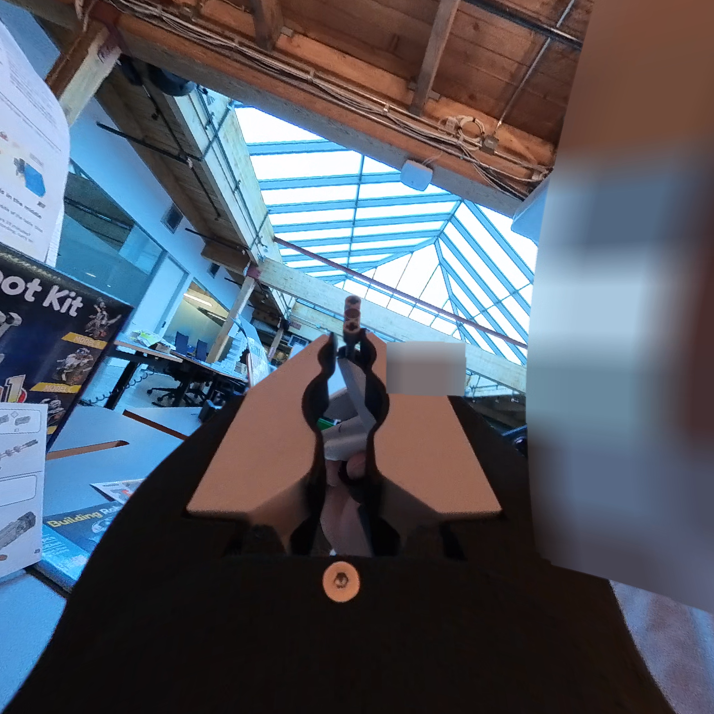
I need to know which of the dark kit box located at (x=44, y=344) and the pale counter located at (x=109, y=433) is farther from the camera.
pale counter
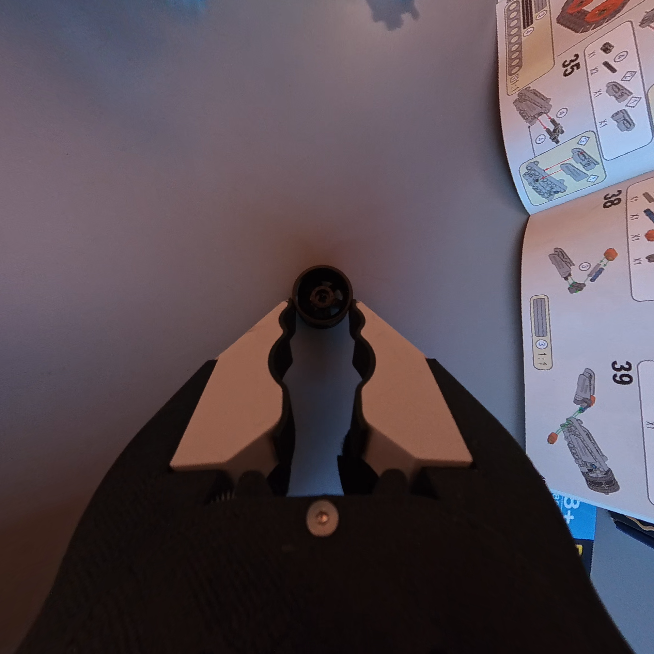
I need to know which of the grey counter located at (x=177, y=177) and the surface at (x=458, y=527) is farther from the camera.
grey counter located at (x=177, y=177)
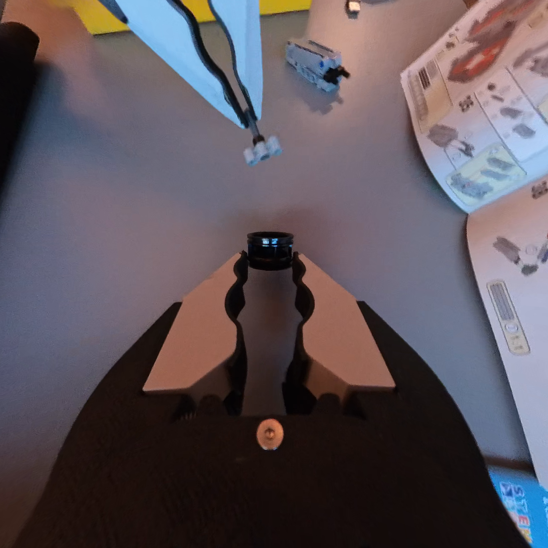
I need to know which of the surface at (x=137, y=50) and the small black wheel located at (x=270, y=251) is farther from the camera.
surface at (x=137, y=50)
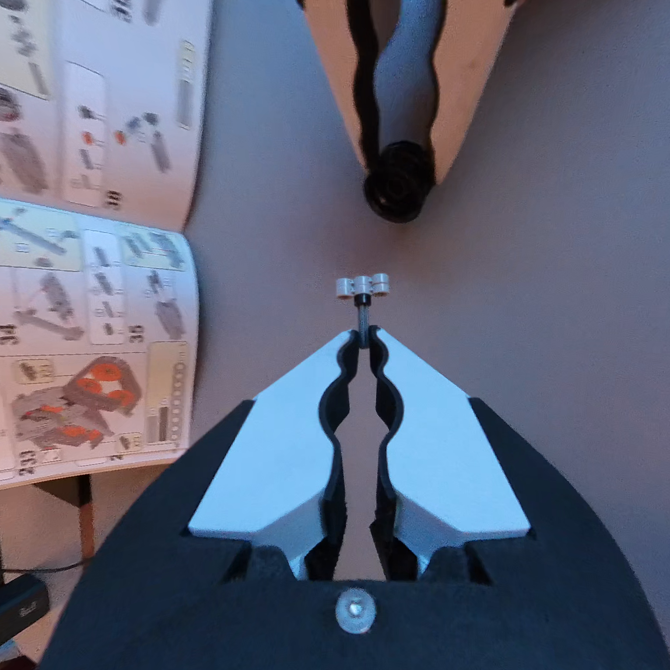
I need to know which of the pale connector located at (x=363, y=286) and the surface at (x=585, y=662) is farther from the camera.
pale connector located at (x=363, y=286)
